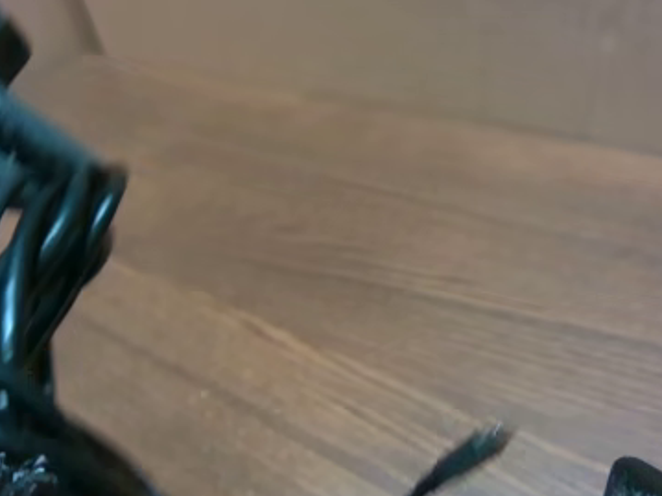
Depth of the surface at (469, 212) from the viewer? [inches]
23.8 inches.

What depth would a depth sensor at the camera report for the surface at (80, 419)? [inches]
18.7 inches.

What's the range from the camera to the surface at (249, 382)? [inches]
18.9 inches.

